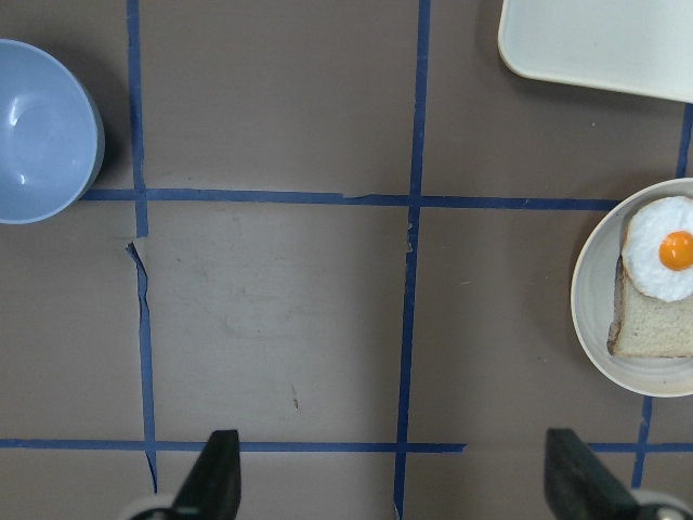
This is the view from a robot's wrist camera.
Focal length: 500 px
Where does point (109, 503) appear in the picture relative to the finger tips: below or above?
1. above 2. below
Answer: 2
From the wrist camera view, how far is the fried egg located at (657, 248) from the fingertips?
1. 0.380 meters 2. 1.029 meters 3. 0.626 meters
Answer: 1
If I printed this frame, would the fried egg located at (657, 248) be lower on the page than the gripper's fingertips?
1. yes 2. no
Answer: 2
